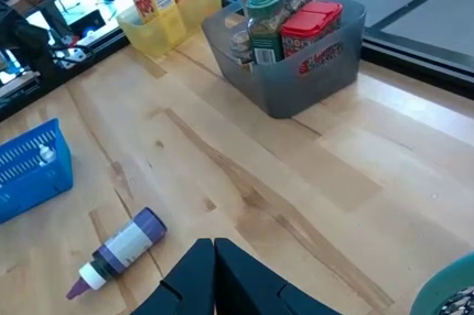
the purple-capped bottle @ (125, 247) grip opening: 0.03 m.
distance camera to the grey bin @ (283, 89): 0.40 m.
the purple-capped bottle @ (125, 247) estimated length: 0.12 m.
